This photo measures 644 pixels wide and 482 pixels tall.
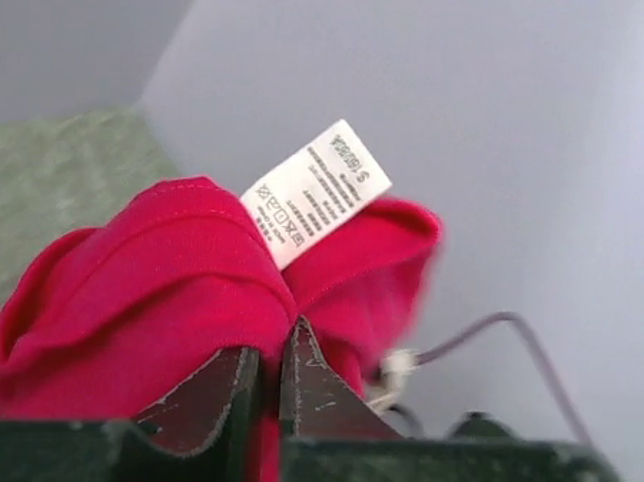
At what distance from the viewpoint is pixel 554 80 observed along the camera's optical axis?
0.62m

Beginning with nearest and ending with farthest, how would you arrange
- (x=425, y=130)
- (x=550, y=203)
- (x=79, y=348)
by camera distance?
1. (x=79, y=348)
2. (x=550, y=203)
3. (x=425, y=130)

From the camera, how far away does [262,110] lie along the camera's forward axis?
2.683ft

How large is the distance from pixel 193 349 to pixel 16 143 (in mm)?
729

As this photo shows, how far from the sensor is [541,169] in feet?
2.15

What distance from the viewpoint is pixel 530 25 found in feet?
2.04

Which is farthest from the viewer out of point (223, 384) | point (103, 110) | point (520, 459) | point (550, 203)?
point (103, 110)

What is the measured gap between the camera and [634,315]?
0.65 metres

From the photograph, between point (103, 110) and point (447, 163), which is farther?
point (103, 110)

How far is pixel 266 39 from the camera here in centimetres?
77.9

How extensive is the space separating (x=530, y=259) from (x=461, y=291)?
0.10 m

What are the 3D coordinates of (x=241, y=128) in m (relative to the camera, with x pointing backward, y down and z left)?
(-0.845, -0.169, 0.122)

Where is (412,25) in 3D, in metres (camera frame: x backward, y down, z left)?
(-0.680, -0.258, -0.108)

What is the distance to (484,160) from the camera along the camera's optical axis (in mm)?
685

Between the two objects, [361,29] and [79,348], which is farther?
[361,29]

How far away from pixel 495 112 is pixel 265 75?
324 mm

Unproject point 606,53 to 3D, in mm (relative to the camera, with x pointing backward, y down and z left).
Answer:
(-594, -194, -294)

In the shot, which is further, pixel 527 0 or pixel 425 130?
pixel 425 130

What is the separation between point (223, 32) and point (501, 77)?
0.40 meters

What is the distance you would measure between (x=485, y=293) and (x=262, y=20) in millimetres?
476

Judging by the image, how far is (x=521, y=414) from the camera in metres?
0.76

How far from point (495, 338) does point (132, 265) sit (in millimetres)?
676

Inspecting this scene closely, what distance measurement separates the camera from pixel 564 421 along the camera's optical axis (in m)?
0.73
